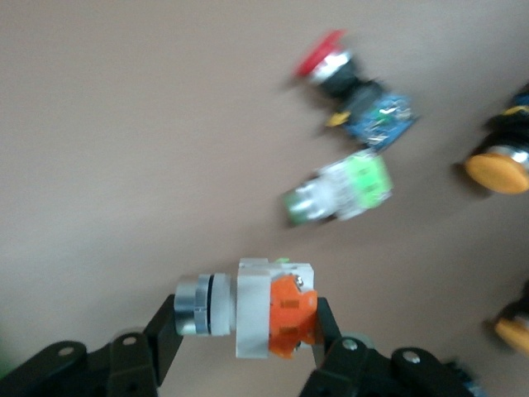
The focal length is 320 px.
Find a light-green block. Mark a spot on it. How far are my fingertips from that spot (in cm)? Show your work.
Where the fingertips would meet: at (247, 323), depth: about 16.4 cm
Light-green block: at (344, 189), depth: about 20.6 cm
Ahead = object depth - fingertip depth = 20.6 - 16.4 = 4.2 cm
Right of the fingertips: about 6.0 cm
Down from the fingertips: about -7.0 cm
Distance = sqrt(ahead^2 + right^2 + down^2) = sqrt(4.2^2 + 6.0^2 + (-7.0)^2) = 10.1 cm
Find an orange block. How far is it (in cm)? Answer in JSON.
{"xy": [291, 315], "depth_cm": 13.4}
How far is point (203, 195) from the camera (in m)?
0.235
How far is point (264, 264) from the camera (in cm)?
15.3
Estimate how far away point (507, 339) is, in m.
0.250
